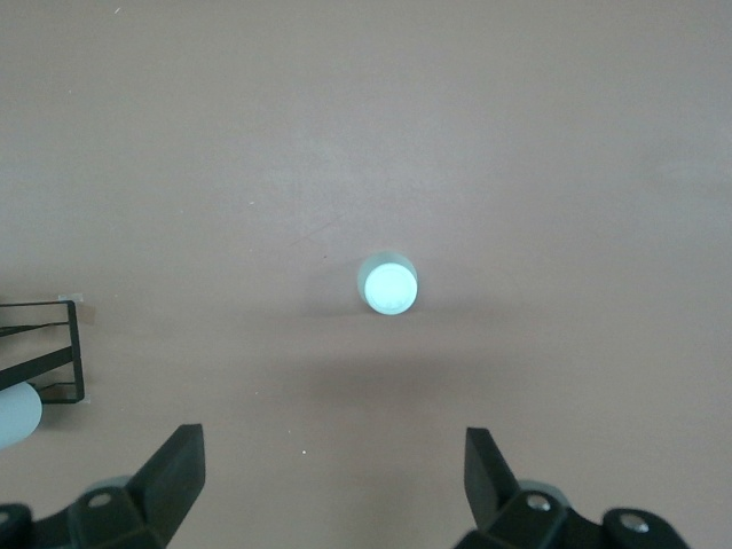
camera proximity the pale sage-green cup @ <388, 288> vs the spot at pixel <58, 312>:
The pale sage-green cup @ <388, 288>.
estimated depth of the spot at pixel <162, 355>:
22.3 in.
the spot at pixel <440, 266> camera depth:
21.8 in.
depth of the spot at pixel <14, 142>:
21.2 in.
